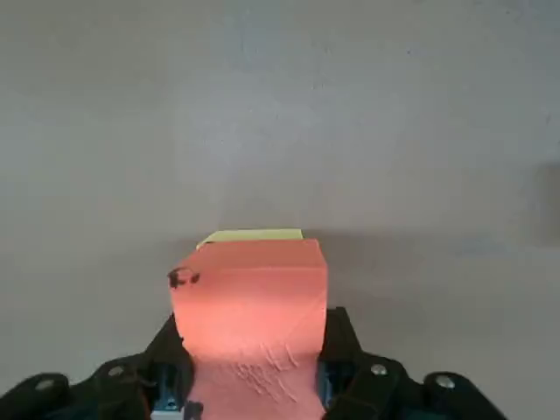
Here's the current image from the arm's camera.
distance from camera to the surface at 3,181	9.6 inches
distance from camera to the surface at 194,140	9.5 inches
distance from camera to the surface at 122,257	9.8 inches
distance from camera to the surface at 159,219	9.7 inches
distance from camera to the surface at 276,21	9.2 inches
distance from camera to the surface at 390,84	9.4 inches
